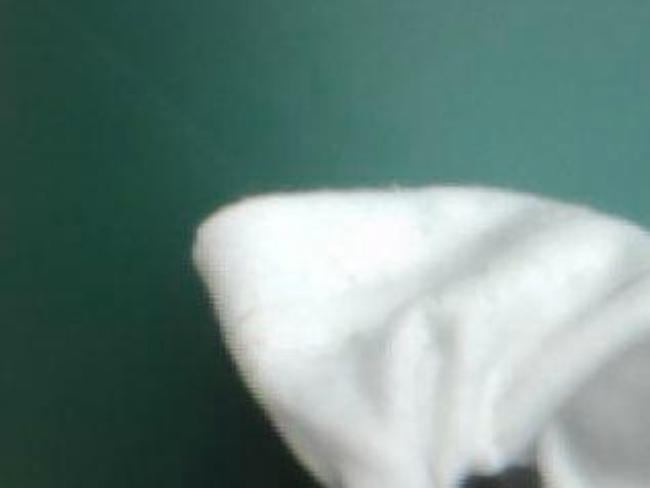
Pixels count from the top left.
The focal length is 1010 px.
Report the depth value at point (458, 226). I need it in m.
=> Roughly 0.136 meters
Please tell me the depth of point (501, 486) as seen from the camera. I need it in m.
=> Roughly 0.107 meters
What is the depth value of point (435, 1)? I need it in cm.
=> Roughly 14.7 centimeters
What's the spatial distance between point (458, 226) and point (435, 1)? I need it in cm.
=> Roughly 3.5 centimeters
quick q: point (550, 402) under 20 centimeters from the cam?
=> Yes
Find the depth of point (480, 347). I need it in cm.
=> Roughly 12.4 centimeters
